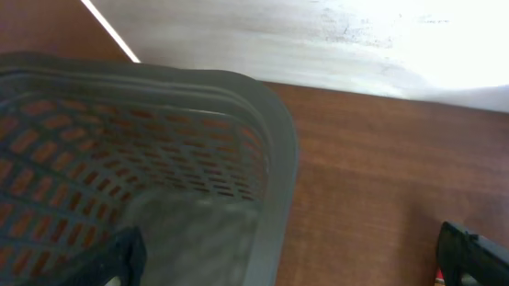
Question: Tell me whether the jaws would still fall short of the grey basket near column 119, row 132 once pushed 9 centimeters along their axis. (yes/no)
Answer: Yes.

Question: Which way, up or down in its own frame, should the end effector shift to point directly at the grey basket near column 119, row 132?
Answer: down

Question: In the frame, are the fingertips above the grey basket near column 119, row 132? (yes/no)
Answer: No.

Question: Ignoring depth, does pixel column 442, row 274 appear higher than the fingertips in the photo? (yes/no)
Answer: No.

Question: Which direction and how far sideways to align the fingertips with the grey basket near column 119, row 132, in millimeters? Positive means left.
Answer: +181

